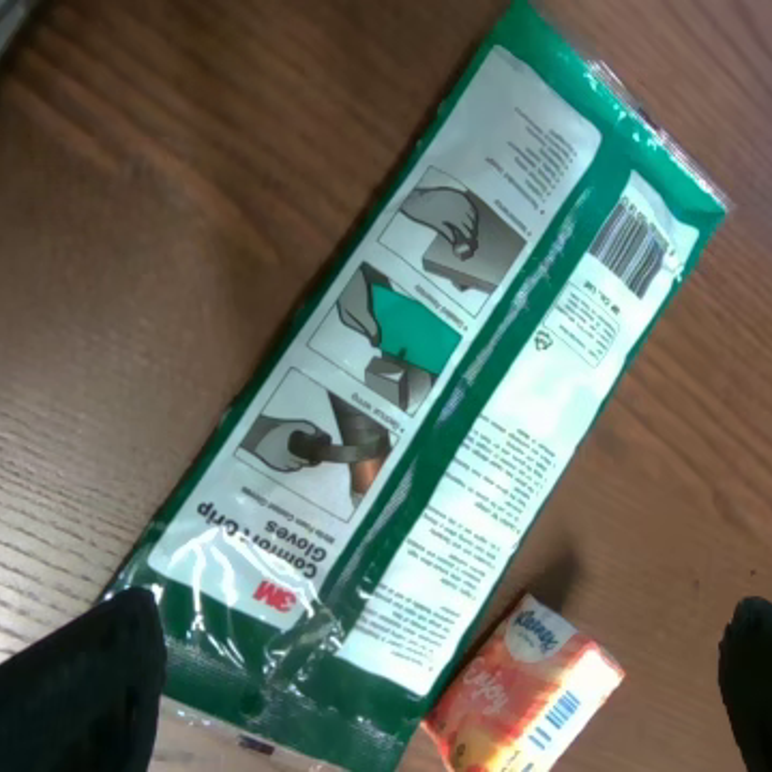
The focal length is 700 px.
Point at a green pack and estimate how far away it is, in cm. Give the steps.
Location: (329, 543)
Opposite edges: (224, 721), (619, 90)
Span in pixels = sqrt((619 - 224)^2 + (721 - 90)^2) = 744 px
Real span ≈ 30.4 cm
Depth = focal length * real span / span in pixels = 700 * 30.4 / 744 = 28.6 cm
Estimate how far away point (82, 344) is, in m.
0.240
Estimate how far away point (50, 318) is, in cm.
23.6
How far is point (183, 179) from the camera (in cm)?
24.9
